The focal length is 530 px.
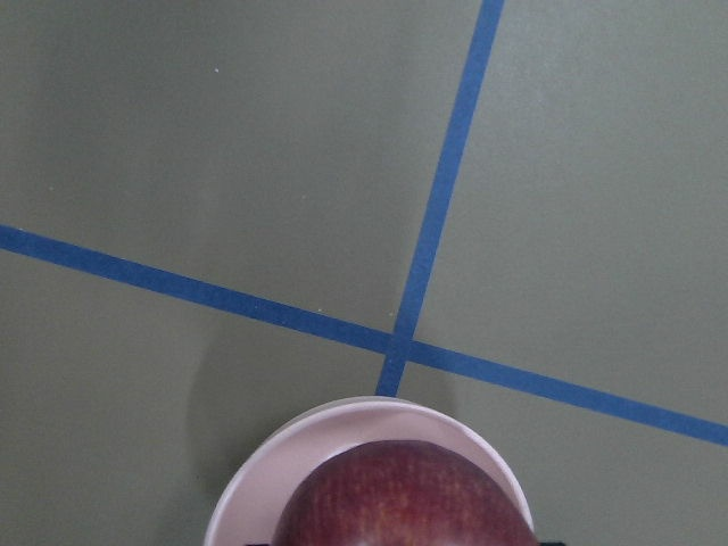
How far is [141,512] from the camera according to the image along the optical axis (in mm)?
224

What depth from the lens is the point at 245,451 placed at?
22.7 centimetres

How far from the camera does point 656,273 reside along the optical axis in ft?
0.789

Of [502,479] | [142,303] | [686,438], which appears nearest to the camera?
[502,479]

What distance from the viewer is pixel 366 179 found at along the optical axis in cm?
22.6

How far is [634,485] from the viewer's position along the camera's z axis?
246 mm

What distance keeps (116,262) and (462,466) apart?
0.157 meters

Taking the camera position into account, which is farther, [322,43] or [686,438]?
[686,438]

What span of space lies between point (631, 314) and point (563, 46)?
0.406 ft

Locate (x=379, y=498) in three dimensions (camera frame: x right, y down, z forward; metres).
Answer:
(0.004, 0.065, 0.155)

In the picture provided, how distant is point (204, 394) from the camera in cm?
22.4

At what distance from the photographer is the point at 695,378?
0.246 metres

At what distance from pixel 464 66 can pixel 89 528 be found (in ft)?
0.831

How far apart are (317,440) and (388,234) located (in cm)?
9.0

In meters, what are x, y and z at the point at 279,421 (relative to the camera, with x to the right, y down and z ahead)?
(-0.037, 0.063, 0.228)

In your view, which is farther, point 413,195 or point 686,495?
point 686,495

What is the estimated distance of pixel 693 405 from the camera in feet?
0.808

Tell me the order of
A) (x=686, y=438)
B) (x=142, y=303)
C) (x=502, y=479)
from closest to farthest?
(x=502, y=479) < (x=142, y=303) < (x=686, y=438)

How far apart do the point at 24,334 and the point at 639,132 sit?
0.278 m

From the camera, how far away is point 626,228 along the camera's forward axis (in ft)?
0.780

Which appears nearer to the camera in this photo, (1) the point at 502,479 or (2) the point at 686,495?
(1) the point at 502,479

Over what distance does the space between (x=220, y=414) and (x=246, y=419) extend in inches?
0.44

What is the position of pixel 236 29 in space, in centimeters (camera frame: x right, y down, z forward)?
(-5.3, -10.1, 21.7)
